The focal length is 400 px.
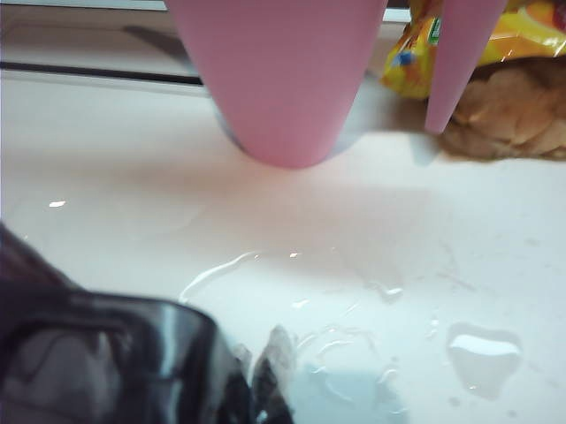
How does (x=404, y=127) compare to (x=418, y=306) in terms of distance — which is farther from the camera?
(x=404, y=127)

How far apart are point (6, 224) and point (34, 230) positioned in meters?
0.027

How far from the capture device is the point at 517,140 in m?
0.328

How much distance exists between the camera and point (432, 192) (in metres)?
0.313

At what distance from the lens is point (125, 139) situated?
1.233 ft

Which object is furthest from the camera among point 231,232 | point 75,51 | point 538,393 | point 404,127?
point 75,51

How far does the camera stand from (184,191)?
1.091ft

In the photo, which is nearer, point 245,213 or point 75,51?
point 245,213

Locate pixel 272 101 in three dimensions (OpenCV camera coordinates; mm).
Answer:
(-10, -73, 266)

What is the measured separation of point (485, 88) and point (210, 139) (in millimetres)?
237

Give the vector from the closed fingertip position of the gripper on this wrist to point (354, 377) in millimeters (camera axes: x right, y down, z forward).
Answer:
(47, 60, 138)

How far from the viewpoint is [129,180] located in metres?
0.344

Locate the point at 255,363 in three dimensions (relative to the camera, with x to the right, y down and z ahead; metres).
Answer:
(-0.020, 0.092, 0.244)

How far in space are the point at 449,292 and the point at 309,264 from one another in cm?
9.3

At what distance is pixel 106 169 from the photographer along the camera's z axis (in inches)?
13.94

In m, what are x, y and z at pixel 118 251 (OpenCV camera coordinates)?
(-0.126, 0.030, 0.301)

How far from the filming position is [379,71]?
41.0 cm

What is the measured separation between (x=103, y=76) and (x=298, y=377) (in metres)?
0.379

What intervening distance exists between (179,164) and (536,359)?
0.963 feet

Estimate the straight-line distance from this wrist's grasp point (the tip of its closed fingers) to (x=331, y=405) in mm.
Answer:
152

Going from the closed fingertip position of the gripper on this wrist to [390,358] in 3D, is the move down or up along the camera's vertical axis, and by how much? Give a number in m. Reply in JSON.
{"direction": "down", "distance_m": 0.050}

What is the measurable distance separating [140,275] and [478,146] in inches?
11.22

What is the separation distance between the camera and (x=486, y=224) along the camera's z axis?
0.955 feet

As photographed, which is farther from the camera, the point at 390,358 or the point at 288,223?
the point at 288,223

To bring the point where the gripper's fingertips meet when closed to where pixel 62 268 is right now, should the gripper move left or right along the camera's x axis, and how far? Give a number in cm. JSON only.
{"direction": "left", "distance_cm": 15.5}

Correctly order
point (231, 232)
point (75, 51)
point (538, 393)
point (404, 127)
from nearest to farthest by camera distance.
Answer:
point (538, 393) → point (231, 232) → point (404, 127) → point (75, 51)

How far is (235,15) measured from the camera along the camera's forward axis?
0.702 ft
